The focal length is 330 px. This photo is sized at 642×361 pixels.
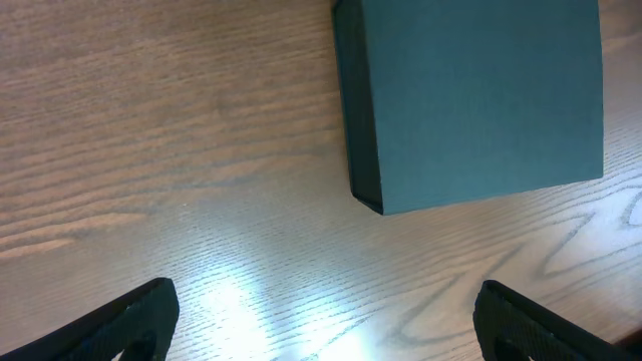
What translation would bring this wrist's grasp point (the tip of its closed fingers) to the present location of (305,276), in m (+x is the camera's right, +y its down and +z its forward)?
(-0.017, 0.062, 0.232)

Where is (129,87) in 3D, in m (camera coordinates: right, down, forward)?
(-0.164, -0.079, 0.274)

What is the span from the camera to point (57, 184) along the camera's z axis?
0.887 feet

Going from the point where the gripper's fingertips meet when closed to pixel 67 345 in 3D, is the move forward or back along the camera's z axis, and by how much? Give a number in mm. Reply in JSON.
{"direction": "back", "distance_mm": 37}

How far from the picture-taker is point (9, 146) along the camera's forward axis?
260mm

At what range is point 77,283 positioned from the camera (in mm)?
283

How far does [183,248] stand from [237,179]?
3.15 inches

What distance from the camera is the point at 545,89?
260mm

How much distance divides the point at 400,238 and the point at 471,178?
0.115m

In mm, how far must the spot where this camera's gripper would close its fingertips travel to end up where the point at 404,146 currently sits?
169

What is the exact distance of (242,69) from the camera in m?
0.292

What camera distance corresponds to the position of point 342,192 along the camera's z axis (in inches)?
12.84

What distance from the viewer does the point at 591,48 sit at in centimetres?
26.5

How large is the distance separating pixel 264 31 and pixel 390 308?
30.7 cm

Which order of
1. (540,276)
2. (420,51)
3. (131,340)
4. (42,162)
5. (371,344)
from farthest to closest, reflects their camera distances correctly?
(540,276)
(371,344)
(42,162)
(420,51)
(131,340)

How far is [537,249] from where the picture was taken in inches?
15.25

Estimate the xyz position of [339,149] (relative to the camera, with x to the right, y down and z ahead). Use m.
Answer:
(0.016, -0.031, 0.320)

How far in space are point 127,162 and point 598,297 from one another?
1.863 feet

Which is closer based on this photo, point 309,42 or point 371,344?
point 309,42

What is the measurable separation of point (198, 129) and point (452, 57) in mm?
219

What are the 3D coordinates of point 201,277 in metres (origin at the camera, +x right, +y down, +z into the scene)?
(-0.115, 0.091, 0.305)

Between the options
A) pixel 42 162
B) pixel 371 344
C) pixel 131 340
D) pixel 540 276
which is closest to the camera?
pixel 131 340

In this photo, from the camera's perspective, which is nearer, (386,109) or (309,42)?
(386,109)

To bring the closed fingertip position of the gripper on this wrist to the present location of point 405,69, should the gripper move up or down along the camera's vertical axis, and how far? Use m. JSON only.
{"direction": "up", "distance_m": 0.114}

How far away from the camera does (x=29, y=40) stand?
255 mm

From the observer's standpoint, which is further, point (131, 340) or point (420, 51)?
point (420, 51)

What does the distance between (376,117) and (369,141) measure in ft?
0.079
